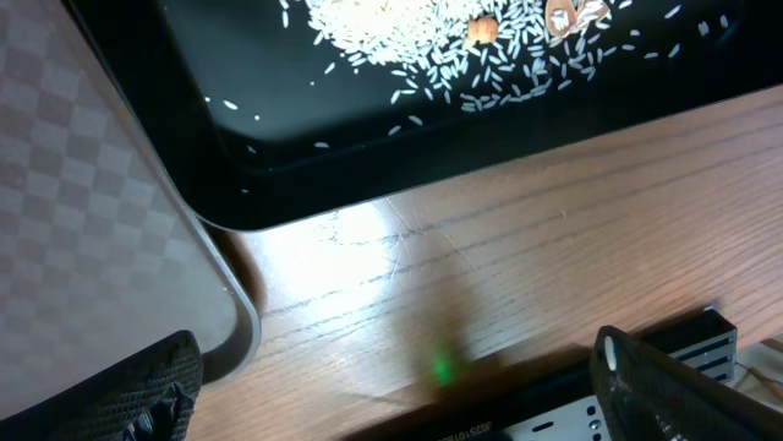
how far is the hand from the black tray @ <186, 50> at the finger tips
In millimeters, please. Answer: 149
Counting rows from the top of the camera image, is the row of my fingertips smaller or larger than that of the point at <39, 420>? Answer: smaller
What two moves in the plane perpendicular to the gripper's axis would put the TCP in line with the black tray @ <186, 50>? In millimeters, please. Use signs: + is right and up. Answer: -83, 67
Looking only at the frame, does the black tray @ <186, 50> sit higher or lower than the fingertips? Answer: higher
